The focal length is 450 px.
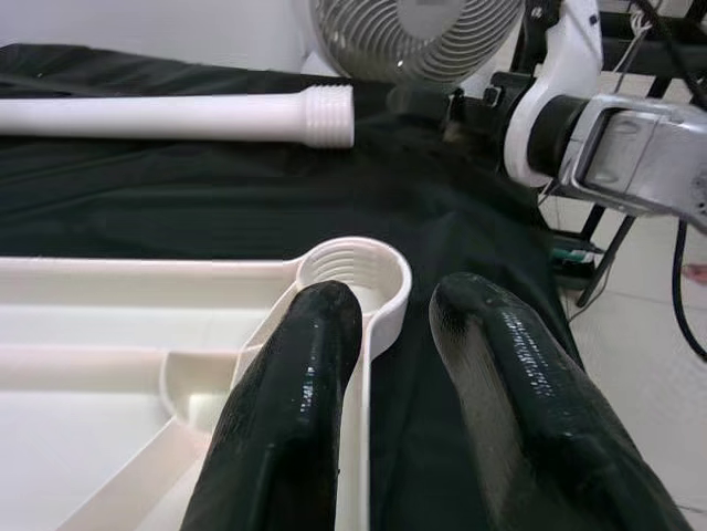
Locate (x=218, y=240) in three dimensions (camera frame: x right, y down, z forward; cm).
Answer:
(-8.9, -1.4, 28.9)

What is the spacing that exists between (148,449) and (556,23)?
29.0 cm

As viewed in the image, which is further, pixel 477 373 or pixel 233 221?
pixel 233 221

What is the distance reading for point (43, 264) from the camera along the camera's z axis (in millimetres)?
240

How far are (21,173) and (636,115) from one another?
1.382ft

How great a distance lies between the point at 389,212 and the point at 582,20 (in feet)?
0.512

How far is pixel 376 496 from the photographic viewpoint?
175mm

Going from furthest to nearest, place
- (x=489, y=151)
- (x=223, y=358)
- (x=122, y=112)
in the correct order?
(x=122, y=112) > (x=489, y=151) > (x=223, y=358)

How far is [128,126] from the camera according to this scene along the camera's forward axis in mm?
379

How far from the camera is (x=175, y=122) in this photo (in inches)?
14.67

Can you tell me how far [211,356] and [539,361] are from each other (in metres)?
0.161

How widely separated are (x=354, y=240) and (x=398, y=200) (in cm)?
10.1

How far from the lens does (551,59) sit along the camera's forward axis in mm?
249

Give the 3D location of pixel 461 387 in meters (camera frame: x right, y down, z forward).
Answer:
(0.020, 0.024, 0.086)

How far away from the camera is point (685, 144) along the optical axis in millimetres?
199

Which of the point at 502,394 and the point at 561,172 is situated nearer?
the point at 502,394

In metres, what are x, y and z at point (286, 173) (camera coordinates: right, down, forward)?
(-0.054, -0.069, 0.347)

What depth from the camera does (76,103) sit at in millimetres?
384

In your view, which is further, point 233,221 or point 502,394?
point 233,221

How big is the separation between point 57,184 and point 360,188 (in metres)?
0.231

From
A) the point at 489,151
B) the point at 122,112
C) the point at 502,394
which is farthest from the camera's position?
the point at 122,112

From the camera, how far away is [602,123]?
22.2cm

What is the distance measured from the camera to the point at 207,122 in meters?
0.370
